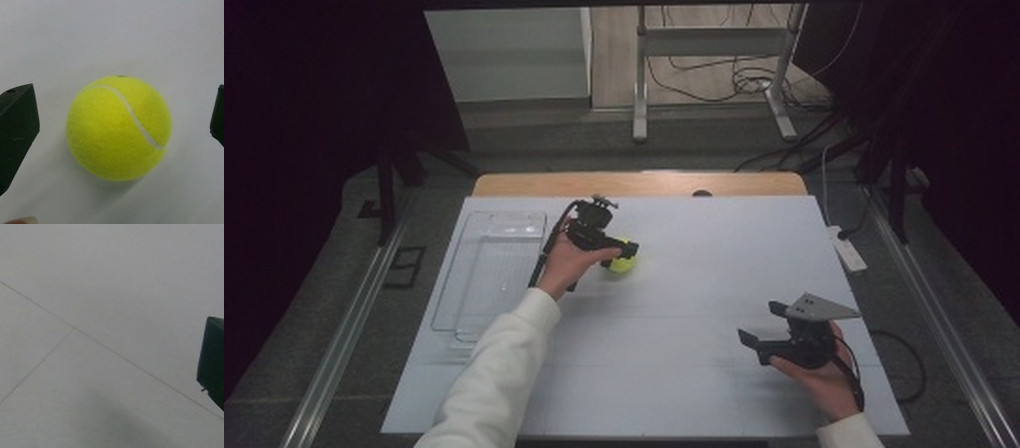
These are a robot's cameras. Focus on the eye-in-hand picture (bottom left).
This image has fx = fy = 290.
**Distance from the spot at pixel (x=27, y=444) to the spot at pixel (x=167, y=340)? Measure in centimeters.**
9.5

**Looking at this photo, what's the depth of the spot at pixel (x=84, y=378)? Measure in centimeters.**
15.4

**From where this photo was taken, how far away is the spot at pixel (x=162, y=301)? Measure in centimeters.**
19.1

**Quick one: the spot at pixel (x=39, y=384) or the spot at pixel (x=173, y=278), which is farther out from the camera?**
spot at pixel (x=173, y=278)

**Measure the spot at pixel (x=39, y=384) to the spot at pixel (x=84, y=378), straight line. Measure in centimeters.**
2.4

